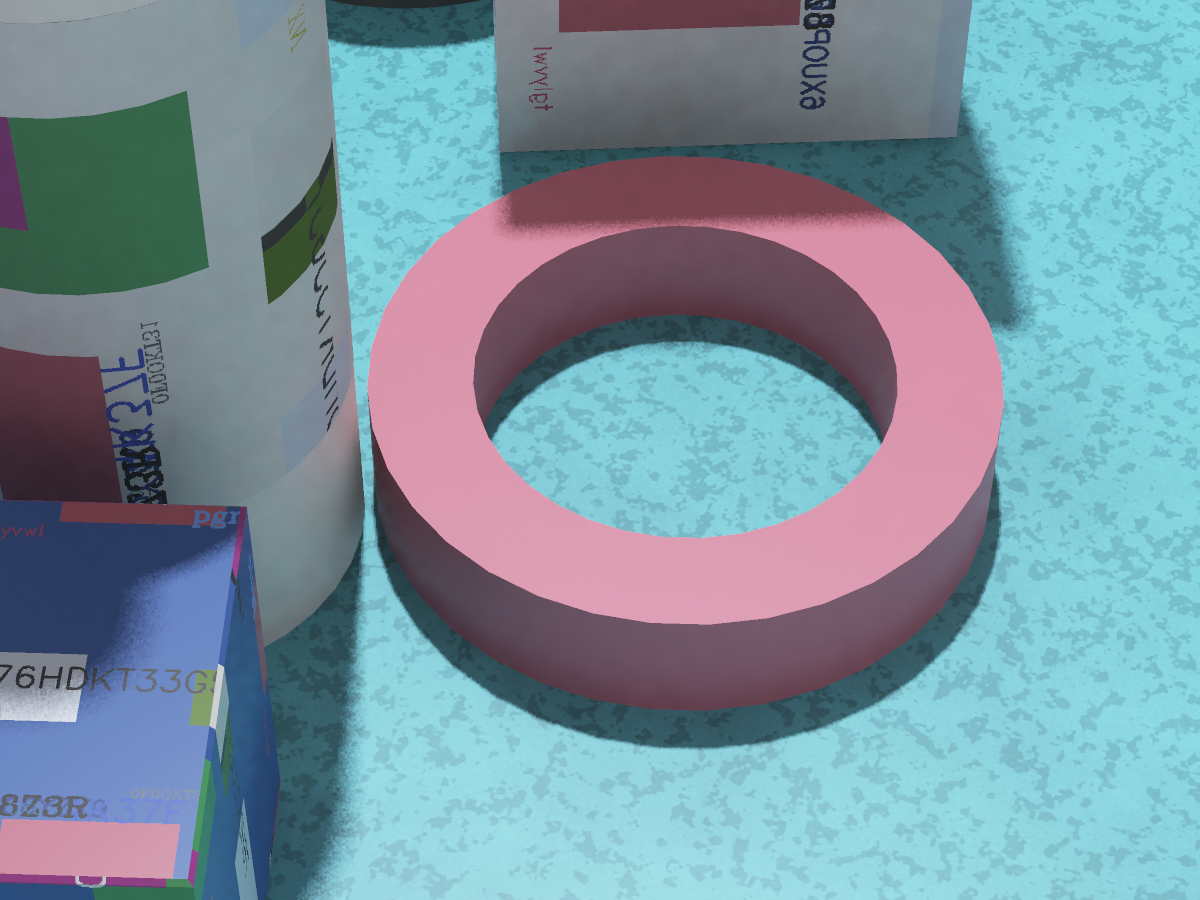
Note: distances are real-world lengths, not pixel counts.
[INFO] dist point x=973, y=169 to point x=1120, y=25: 2 in
[INFO] point x=973, y=169 camera distance: 25 in
[INFO] range to point x=1026, y=548: 23 in
[INFO] depth of point x=713, y=726: 22 in
[INFO] camera range to point x=238, y=446: 21 in
[INFO] viewer distance to point x=708, y=279: 24 in
[INFO] point x=238, y=446–point x=82, y=565 distance: 2 in
[INFO] lens-to-point x=82, y=565 distance: 19 in
